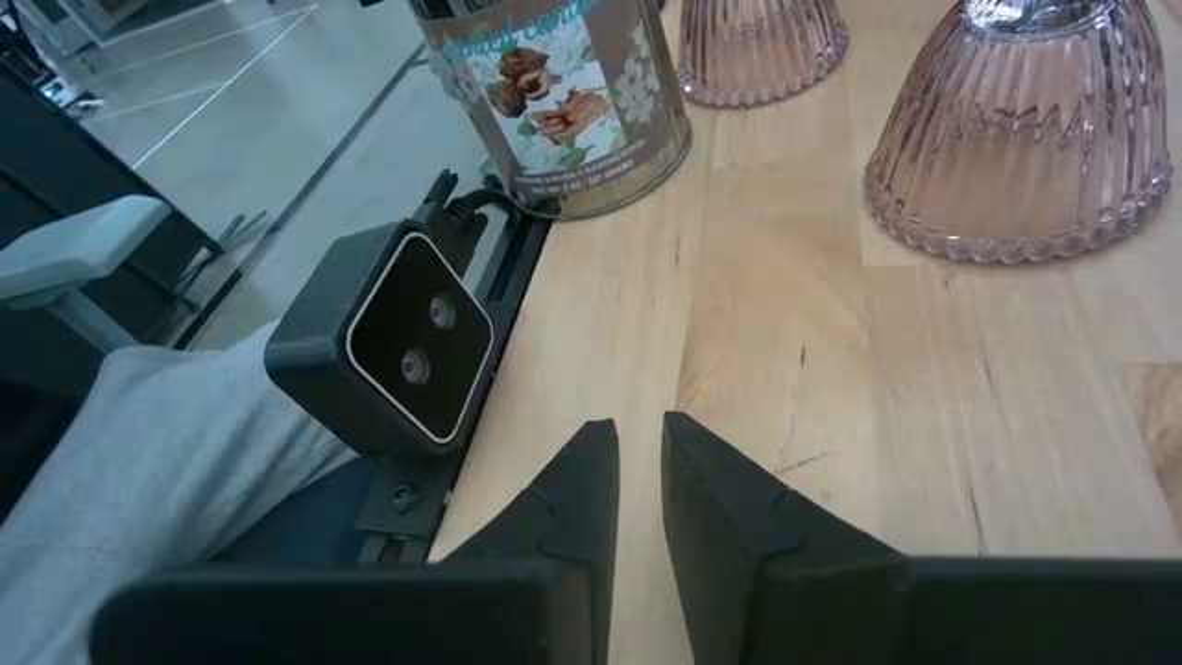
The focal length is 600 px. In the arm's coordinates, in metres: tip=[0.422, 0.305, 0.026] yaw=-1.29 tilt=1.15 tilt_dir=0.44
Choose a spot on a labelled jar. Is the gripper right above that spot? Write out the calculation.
Labelled jar: pixel (556, 93)
Where the gripper would land: (686, 525)
Offset right in the picture ≈ -0.015 m
Offset up in the picture ≈ 0.123 m
Picture right, in the arm's axes = (cos(yaw), sin(yaw)) = (cos(-1.29), sin(-1.29)) = (0.277, -0.961)
Picture up, in the arm's axes = (-sin(yaw), cos(yaw)) = (0.961, 0.277)
Move = offset right × picture right + offset up × picture up = -0.015 × (0.277, -0.961) + 0.123 × (0.961, 0.277) = (0.114, 0.048) m
Goal = tip + move = (0.422, 0.305) + (0.114, 0.048) = (0.536, 0.353) m
Distance to move = √(0.114² + 0.048²) = 0.124 m
Lined up (within 0.02 m)? 0.124 ≥ 0.02, so no
